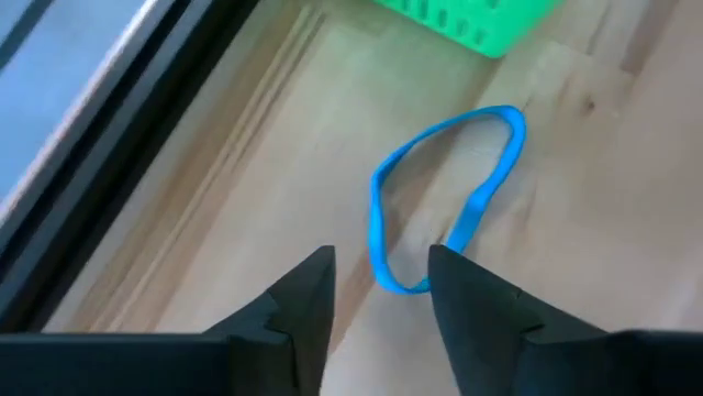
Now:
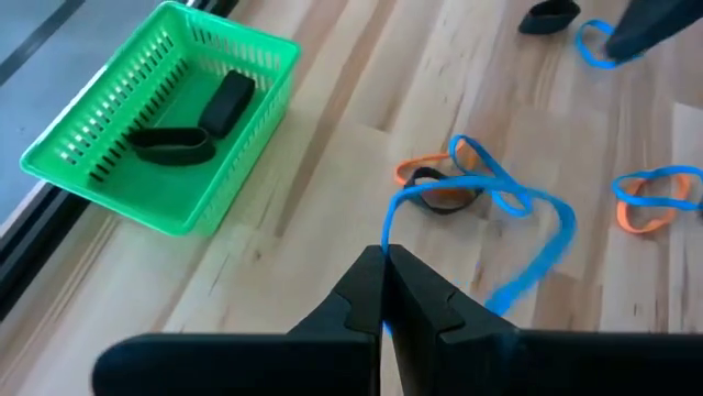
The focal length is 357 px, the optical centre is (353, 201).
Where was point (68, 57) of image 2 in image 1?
out of view
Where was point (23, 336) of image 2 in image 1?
[185, 193]
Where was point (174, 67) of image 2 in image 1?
out of view
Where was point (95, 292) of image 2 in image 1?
[291, 137]
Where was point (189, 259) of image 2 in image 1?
[458, 98]
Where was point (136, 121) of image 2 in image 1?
out of view
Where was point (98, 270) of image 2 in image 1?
[294, 99]
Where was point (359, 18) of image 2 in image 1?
out of view
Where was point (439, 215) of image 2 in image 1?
out of view
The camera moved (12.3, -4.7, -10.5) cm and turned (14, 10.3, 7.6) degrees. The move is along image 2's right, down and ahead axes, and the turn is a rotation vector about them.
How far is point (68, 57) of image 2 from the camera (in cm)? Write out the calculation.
In image 1: out of view, so can't triangulate
Estimated depth ≈ 137.4 cm
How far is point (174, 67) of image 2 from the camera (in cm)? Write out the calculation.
In image 1: out of view, so can't triangulate
Estimated depth ≈ 28.0 cm
